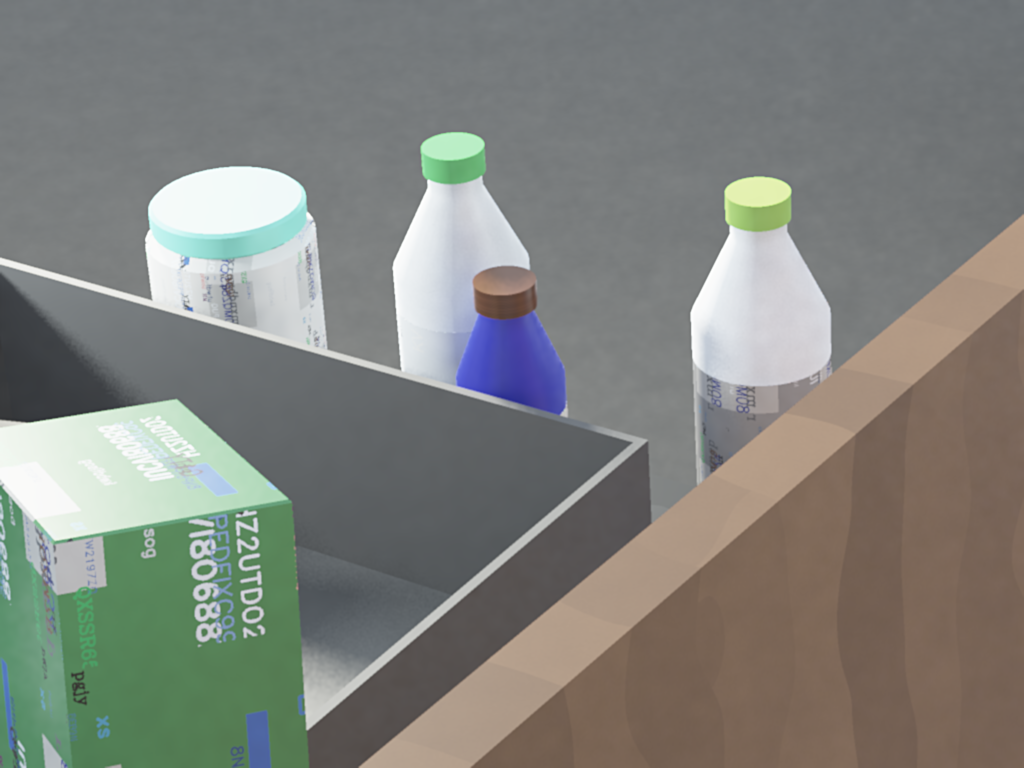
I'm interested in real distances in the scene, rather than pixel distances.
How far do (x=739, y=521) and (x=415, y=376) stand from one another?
0.81 metres

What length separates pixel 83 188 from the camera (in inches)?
155.34

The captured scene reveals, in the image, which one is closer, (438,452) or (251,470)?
(251,470)

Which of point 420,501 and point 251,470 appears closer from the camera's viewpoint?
point 251,470

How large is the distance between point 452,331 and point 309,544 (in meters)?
0.14

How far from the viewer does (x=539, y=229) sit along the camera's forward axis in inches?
148.86

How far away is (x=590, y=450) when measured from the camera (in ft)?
4.98

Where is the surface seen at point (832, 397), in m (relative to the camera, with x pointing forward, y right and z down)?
(0.810, 0.078, 0.003)

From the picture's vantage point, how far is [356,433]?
160.2 cm

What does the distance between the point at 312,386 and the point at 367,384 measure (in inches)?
1.40

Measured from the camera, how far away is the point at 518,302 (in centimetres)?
153.9

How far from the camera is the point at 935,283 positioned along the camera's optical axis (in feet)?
11.85

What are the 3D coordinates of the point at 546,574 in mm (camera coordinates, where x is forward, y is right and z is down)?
(1453, 15, 84)

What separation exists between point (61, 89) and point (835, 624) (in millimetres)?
3483

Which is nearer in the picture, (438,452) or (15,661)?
(15,661)

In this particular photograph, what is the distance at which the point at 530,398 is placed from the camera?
155.2cm

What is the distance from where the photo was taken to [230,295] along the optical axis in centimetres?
168.5

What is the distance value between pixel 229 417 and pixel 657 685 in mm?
924

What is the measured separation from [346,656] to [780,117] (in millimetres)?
2507

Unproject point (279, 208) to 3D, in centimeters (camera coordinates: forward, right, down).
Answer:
(169.5, -11.9, -9.0)

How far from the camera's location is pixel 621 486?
1.49 m
